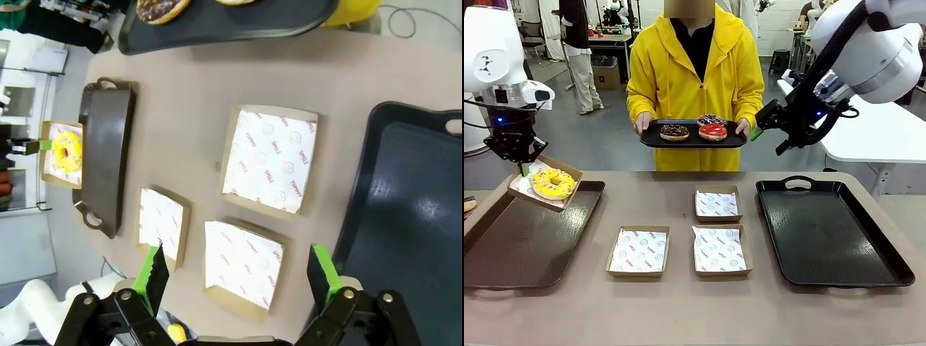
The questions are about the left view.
By how much does the camera's distance to the yellow-iced donut @ 66,151 exceed its distance to the point at 245,307 (cm)? Roughly is fine. Tell me briefly.
Answer: The yellow-iced donut @ 66,151 is farther by 7 cm.
As seen in the photo, which lies farther from the camera: the point at 274,332 or the black tray @ 217,29? Tell me briefly.
Answer: The point at 274,332, it's more distant.
Which is the closer of the two, the chocolate donut @ 160,9 or the point at 202,174? Tell me briefly.
Answer: That's the chocolate donut @ 160,9.
